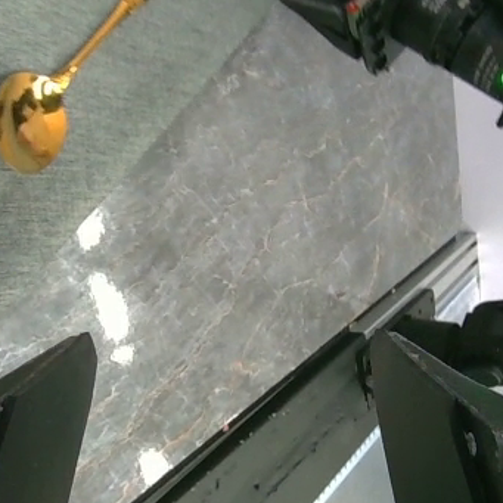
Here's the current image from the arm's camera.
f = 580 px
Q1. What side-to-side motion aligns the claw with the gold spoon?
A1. 9.8 centimetres left

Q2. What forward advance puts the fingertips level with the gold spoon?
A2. 15.4 centimetres

